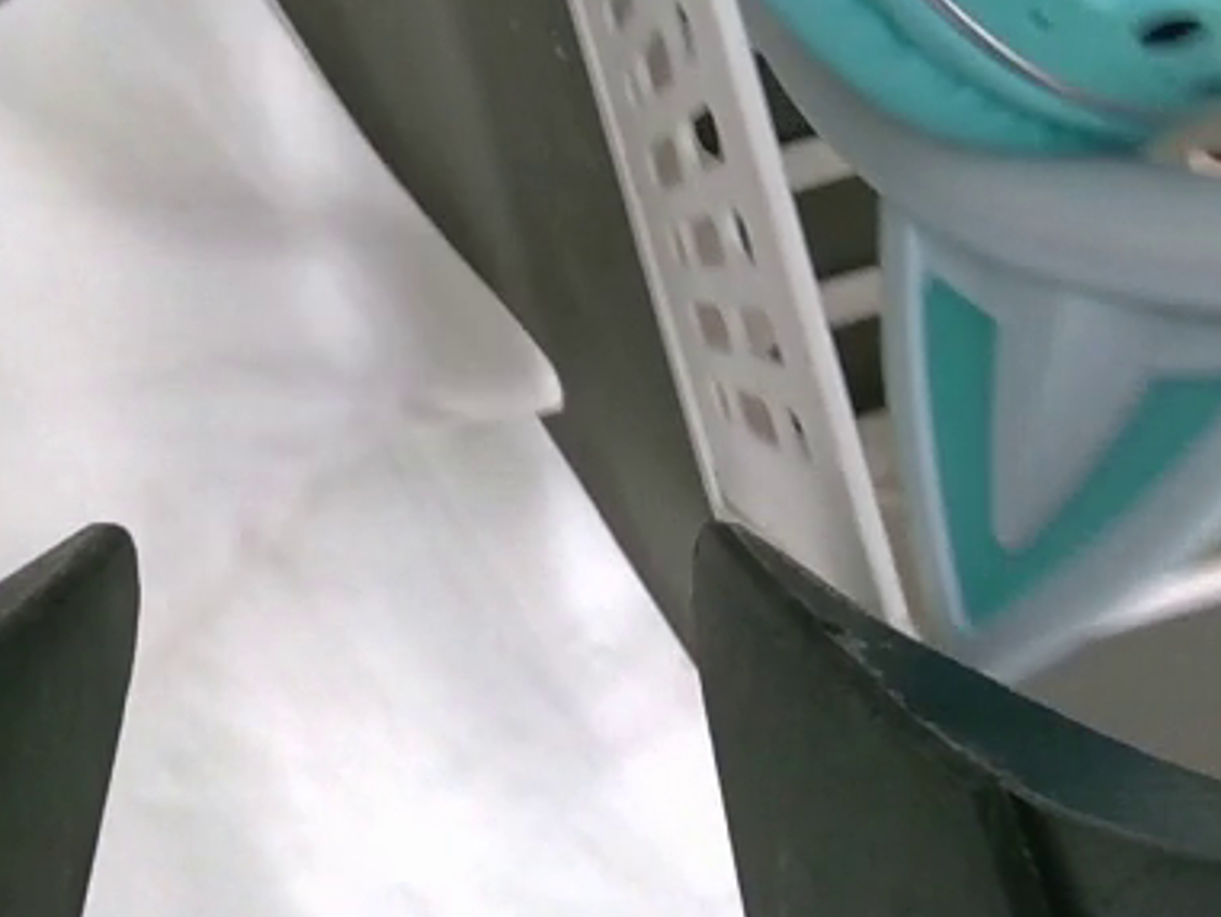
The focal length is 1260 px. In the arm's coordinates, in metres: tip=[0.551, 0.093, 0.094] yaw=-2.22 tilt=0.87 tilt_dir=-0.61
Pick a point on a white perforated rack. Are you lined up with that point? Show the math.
White perforated rack: at (639, 145)
Where the gripper would land if it went straight down: (433, 497)
Error right in the picture ≈ 0.031 m
Error up in the picture ≈ 0.055 m
Picture right, in the arm's axes = (cos(yaw), sin(yaw)) = (cos(-2.22), sin(-2.22)) = (-0.605, -0.797)
Picture up, in the arm's axes = (-sin(yaw), cos(yaw)) = (0.797, -0.605)
Move = error right × picture right + error up × picture up = 0.031 × (-0.605, -0.797) + 0.055 × (0.797, -0.605) = (0.025, -0.058) m
Target = tip + move = (0.551, 0.093) + (0.025, -0.058) = (0.576, 0.035) m
Distance to move = √(0.025² + (-0.058)²) = 0.063 m
Lined up (within 0.02 m)? 0.063 ≥ 0.02, so no
